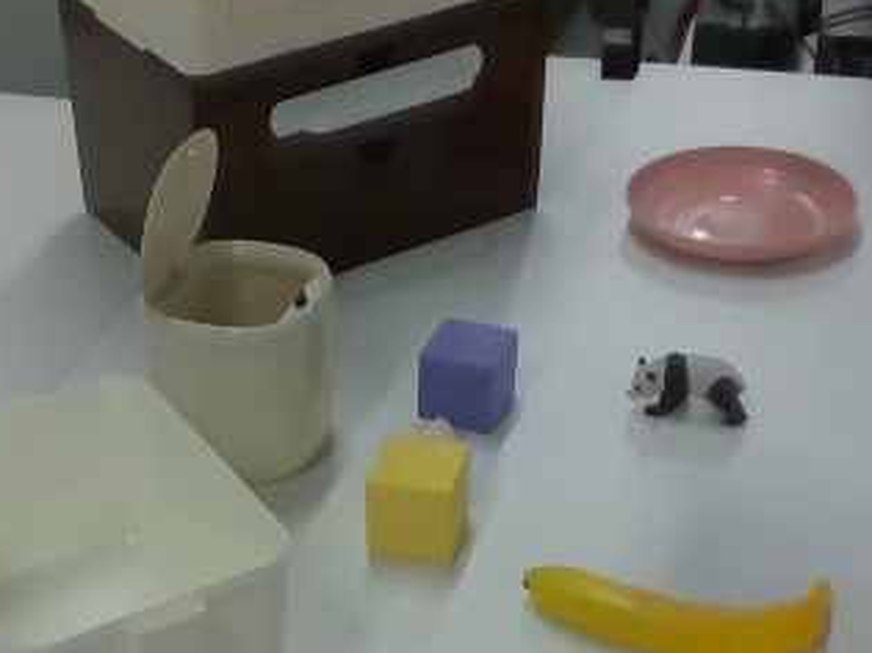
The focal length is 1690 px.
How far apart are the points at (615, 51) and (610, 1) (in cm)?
5.3
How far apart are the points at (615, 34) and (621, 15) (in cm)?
2.6
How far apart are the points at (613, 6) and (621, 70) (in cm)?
4.8
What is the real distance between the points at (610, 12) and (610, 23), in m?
0.017
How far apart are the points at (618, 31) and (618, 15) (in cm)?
2.4
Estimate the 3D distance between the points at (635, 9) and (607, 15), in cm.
1.7
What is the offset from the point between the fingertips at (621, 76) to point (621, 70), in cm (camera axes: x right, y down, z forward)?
-0.4, 0.1, -1.6
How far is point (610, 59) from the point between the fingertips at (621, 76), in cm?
2.2
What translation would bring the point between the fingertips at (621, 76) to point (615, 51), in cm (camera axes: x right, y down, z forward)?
-0.9, -1.0, -2.2
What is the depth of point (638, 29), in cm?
103.8
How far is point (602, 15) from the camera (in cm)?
101.6
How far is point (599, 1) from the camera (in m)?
0.998
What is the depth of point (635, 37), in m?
1.041
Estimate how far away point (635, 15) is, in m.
1.009
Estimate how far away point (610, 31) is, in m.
1.038
